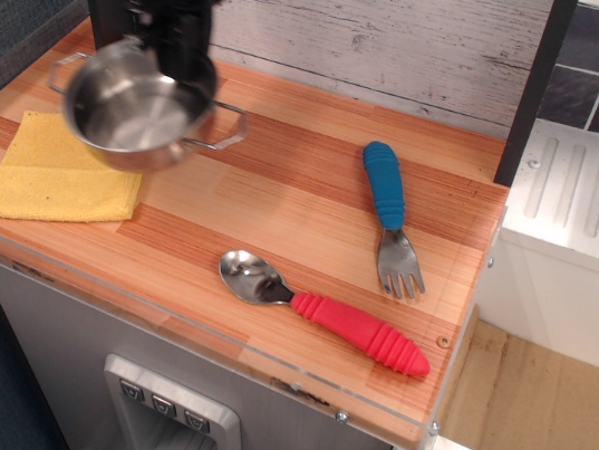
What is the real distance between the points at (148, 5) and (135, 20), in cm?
1.2
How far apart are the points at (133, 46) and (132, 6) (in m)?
0.026
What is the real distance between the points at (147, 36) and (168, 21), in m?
0.022
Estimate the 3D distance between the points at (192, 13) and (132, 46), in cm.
5.6
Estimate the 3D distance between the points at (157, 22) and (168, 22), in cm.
0.9
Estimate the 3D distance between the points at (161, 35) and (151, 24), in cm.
1.0
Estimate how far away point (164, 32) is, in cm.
42.2
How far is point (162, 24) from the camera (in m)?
0.416
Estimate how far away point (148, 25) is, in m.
0.413
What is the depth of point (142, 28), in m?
0.404
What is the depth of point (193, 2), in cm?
44.2
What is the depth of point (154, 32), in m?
0.413
